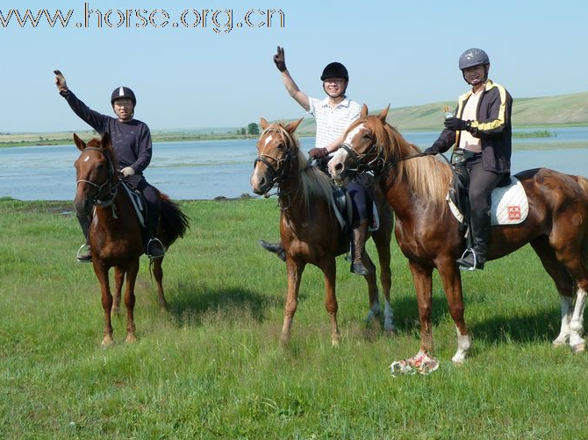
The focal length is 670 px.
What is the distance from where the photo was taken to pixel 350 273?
11.4m

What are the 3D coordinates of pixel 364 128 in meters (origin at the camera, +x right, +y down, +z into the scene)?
(0.68, -0.88, 6.43)

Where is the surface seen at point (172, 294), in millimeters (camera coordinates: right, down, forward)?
(-1873, 1143, 10287)

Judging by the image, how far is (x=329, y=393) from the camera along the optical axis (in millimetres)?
5816

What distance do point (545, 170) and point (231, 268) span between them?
6108 mm

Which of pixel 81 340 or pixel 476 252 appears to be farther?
pixel 81 340

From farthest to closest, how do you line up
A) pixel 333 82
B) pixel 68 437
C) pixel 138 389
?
pixel 333 82
pixel 138 389
pixel 68 437

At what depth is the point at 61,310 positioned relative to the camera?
30.4ft

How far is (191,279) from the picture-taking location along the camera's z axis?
441 inches

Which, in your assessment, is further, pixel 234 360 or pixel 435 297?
pixel 435 297

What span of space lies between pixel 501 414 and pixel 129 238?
15.5ft

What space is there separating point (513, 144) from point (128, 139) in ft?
197

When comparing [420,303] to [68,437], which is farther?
[420,303]

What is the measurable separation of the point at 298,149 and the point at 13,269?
7309 millimetres

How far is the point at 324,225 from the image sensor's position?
740 cm

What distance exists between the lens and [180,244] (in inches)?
589

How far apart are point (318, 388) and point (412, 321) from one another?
2865 mm

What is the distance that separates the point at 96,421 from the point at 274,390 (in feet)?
4.94

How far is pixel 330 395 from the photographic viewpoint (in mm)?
5784

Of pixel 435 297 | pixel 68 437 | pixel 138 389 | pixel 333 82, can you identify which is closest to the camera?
pixel 68 437

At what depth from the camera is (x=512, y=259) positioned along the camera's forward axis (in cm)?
1233

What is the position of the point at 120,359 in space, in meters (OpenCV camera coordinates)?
(-1.80, 1.45, 6.92)

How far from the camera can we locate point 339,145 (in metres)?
7.34
